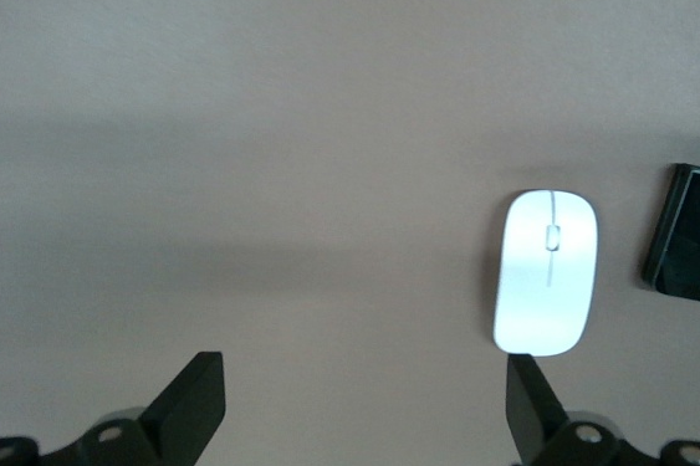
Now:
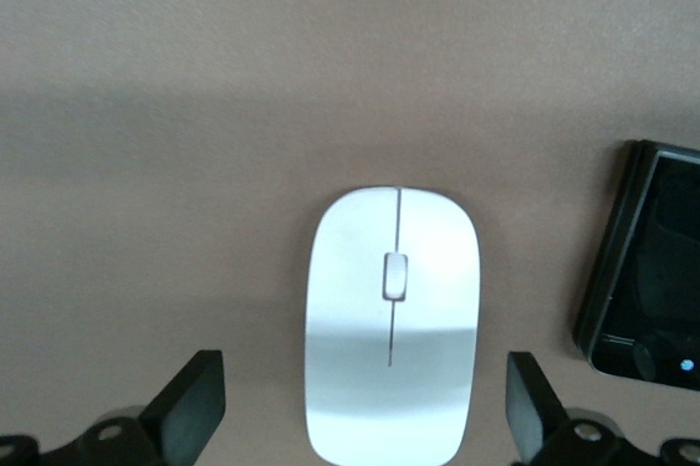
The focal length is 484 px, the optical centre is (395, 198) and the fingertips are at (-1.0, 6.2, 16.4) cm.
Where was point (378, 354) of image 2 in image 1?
[542, 279]
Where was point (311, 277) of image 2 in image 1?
[505, 236]
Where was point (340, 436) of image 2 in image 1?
[515, 326]
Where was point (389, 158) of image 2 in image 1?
[543, 174]
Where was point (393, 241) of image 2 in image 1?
[551, 219]
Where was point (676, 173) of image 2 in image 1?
out of view
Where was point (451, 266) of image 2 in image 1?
[582, 232]
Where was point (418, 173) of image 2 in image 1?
[559, 182]
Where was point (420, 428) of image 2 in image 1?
[560, 323]
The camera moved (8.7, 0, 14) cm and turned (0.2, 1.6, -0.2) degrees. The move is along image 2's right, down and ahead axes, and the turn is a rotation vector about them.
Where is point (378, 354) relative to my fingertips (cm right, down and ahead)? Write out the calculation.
Same point in image 1: (542, 279)
Lens distortion: small
Without the rotation = (542, 279) rotated by (-0.2, -1.6, 0.2) degrees = (527, 281)
Disparity in x = 527 - 378 = 149 px
Pixels from centre = 527 - 395 = 132 px
Depth = (focal length · move right - pixels from centre · move ahead) / disparity = (484 · 8.7 - 132 · 14) / 149 = (4210.8 - 1848) / 149 = 2362.8 / 149 = 15.9 cm
Right of the camera = (x - centre x) · depth / focal length = (378 - 395) · 15.9 / 484 = -0.6 cm
Down from the camera = (y - centre y) · depth / focal length = (354 - 198) · 15.9 / 484 = 5.1 cm
Offset = (right, down, depth) - fingertips = (-0.6, 5.1, 15.9) - (-1.0, 6.2, 16.4) = (0.4, -1.1, -0.5) cm
Between the fingers? maybe
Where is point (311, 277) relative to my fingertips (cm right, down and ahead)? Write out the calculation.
Same point in image 1: (505, 236)
Lens distortion: small
Without the rotation = (505, 236) rotated by (-0.2, -1.6, 0.2) degrees = (491, 238)
Disparity in x = 491 - 311 = 180 px
Pixels from centre = 491 - 395 = 96 px
Depth = (focal length · move right - pixels from centre · move ahead) / disparity = (484 · 8.7 - 96 · 14) / 180 = (4210.8 - 1344) / 180 = 2866.8 / 180 = 15.9 cm
Right of the camera = (x - centre x) · depth / focal length = (311 - 395) · 15.9 / 484 = -2.8 cm
Down from the camera = (y - centre y) · depth / focal length = (277 - 198) · 15.9 / 484 = 2.6 cm
Offset = (right, down, depth) - fingertips = (-2.8, 2.6, 15.9) - (-1.0, 6.2, 16.4) = (-1.8, -3.6, -0.5) cm
Between the fingers? no
